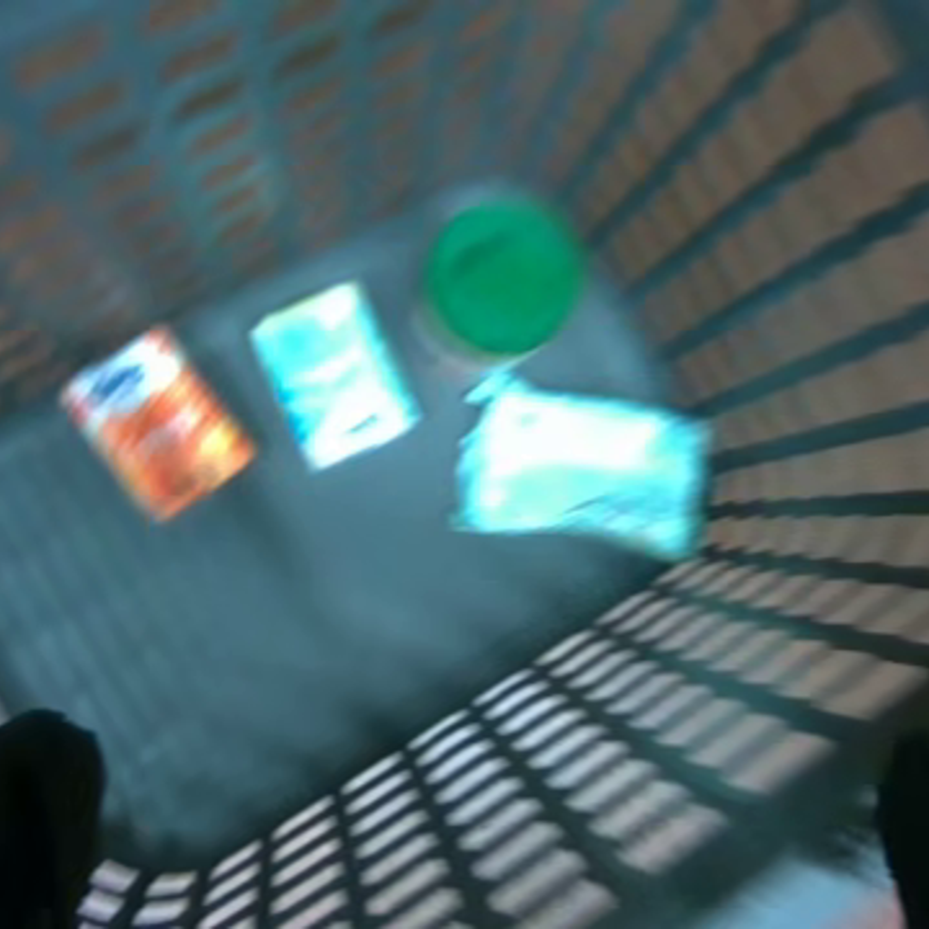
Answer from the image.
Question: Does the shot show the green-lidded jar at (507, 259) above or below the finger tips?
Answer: Above.

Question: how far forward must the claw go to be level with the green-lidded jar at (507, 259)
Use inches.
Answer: 11.7 inches.

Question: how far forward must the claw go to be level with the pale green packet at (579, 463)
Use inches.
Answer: 12.2 inches.

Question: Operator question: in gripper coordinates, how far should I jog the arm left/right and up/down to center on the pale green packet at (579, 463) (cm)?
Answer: 4.7 centimeters right, 11.2 centimeters down.

